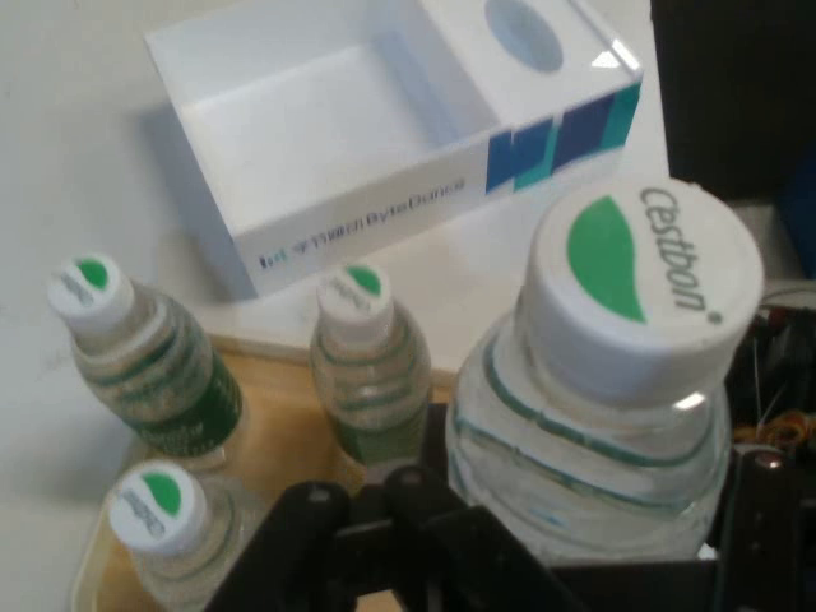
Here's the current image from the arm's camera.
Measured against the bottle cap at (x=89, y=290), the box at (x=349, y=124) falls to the right in the image.
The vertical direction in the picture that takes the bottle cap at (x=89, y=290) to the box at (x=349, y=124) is up.
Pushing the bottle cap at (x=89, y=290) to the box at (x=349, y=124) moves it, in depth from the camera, farther
